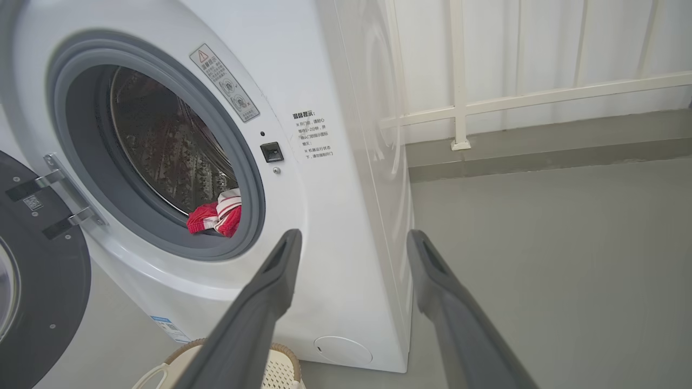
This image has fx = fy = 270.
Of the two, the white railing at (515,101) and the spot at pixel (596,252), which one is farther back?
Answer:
The white railing at (515,101) is more distant.
